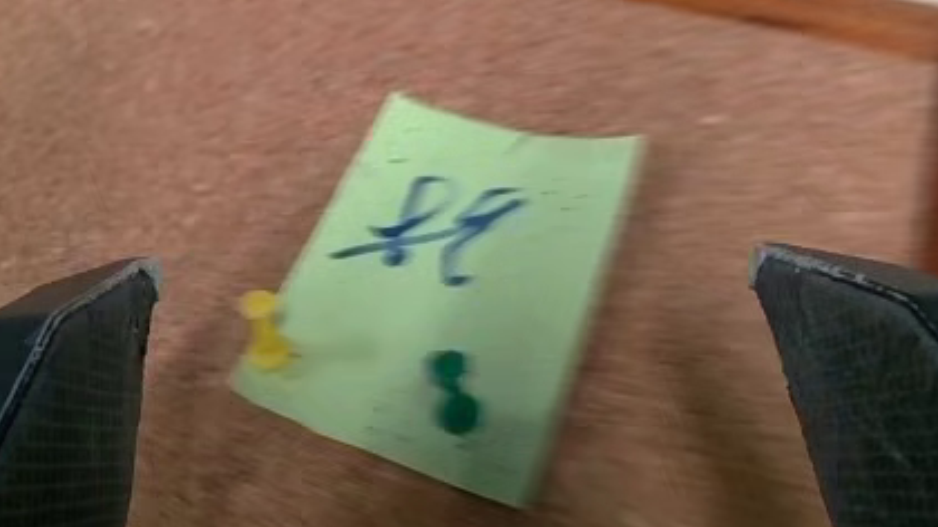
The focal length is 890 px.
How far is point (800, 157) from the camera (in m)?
0.167
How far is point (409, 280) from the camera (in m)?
0.153
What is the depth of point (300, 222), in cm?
16.6
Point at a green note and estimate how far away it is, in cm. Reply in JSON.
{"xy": [465, 235], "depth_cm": 15.9}
